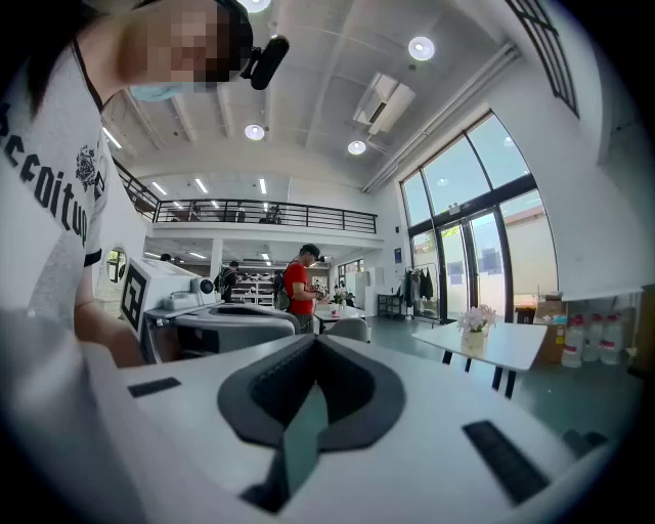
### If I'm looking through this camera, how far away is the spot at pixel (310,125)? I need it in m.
Estimated at 3.746 m.

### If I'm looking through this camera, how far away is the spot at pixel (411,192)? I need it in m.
Estimated at 4.166 m.

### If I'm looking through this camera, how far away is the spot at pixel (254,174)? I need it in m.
Estimated at 4.701 m.

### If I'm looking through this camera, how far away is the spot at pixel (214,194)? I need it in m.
Estimated at 5.024 m.

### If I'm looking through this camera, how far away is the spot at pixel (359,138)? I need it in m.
Estimated at 4.092 m.

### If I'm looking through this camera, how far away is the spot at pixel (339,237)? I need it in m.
Estimated at 5.001 m.

